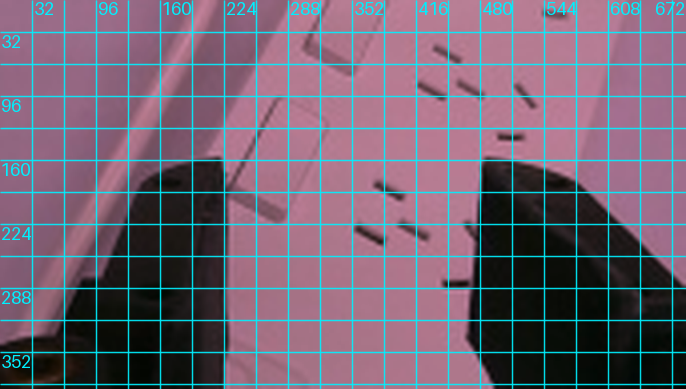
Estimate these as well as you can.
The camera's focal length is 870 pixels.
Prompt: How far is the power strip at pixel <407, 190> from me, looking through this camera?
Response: approx. 208 mm

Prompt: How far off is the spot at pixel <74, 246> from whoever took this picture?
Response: approx. 190 mm

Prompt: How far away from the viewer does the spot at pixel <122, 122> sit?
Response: approx. 216 mm

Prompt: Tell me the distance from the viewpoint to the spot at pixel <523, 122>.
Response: approx. 227 mm

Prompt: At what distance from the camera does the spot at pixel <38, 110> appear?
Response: approx. 210 mm

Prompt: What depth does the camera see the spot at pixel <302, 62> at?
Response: approx. 213 mm

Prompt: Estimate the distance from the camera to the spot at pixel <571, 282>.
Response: approx. 87 mm

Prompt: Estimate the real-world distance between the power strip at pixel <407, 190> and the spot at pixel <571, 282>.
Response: approx. 122 mm

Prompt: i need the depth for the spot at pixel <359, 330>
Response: approx. 190 mm

